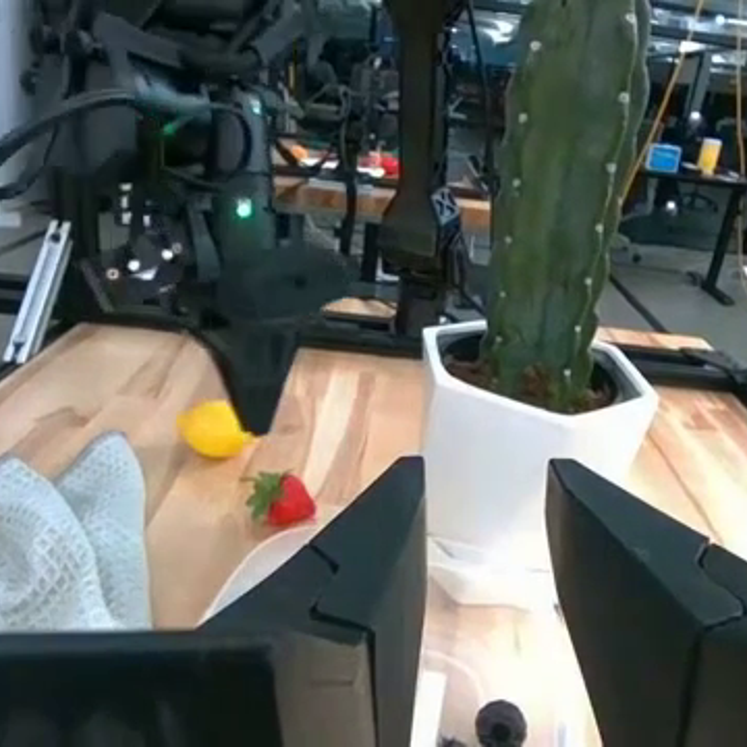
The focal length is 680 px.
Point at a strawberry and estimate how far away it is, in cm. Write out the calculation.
Location: (283, 505)
Edges: (247, 500), (312, 500)
Size in the image = 312 - 247 = 65 px
True size ~ 4.3 cm
Depth = focal length * true size / size in the image = 680 * 4.3 / 65 = 45.0 cm
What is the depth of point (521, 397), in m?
0.404
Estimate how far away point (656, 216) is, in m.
4.981
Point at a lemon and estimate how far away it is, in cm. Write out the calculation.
Location: (214, 434)
Edges: (196, 406), (230, 456)
Size in the image = sqrt((230 - 196)**2 + (456 - 406)**2) = 60 px
True size ~ 4.5 cm
Depth = focal length * true size / size in the image = 680 * 4.5 / 60 = 51.0 cm
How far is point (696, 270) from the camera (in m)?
5.035
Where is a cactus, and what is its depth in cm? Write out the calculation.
Location: (577, 92)
Edges: (501, 191), (618, 208)
Size in the image = sqrt((618 - 501)**2 + (208 - 191)**2) = 118 px
True size ~ 6.1 cm
Depth = focal length * true size / size in the image = 680 * 6.1 / 118 = 35.2 cm
